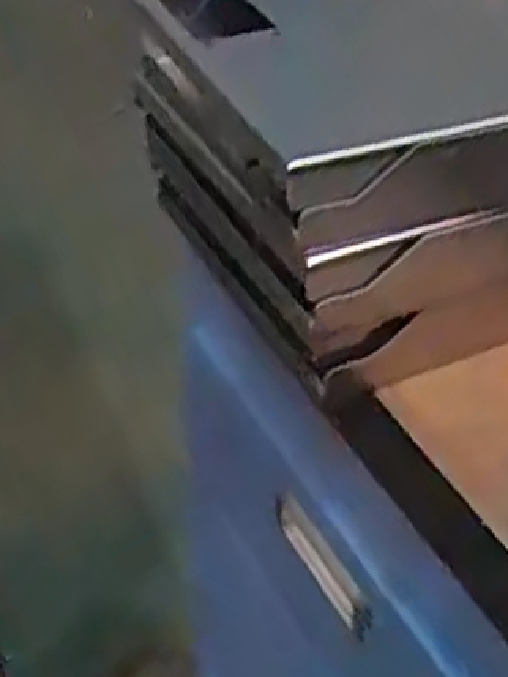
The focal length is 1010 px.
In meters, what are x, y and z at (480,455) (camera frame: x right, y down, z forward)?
(0.110, 0.057, 0.482)

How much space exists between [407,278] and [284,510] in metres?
0.211

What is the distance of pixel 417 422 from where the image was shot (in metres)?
0.496

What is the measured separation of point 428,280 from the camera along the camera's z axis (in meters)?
0.489

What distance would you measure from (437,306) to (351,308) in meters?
0.056

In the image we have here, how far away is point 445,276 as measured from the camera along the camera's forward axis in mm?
493

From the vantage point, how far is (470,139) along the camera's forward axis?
45.1cm

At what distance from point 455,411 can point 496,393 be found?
27 millimetres

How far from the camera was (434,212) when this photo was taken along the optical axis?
1.522 ft

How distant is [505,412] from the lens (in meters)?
0.505

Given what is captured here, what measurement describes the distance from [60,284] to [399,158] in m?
1.134

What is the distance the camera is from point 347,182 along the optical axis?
1.441 feet

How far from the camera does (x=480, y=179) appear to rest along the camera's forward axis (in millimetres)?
465

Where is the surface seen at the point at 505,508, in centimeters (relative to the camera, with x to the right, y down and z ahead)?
(11.7, 7.9, 45.6)

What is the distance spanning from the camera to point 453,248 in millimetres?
483

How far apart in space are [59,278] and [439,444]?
1.110m

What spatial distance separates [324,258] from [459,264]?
7.9 cm

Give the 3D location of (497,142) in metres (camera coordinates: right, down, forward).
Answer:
(0.112, -0.090, 0.456)
